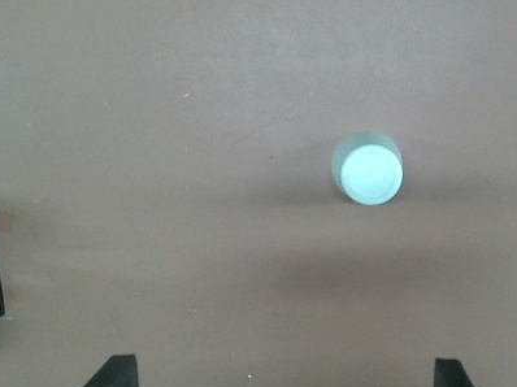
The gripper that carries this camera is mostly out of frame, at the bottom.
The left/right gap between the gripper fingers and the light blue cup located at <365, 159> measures five centimetres right.
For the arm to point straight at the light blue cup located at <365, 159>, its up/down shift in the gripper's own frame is five centimetres up.
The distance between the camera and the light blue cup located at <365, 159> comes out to forty-six centimetres.
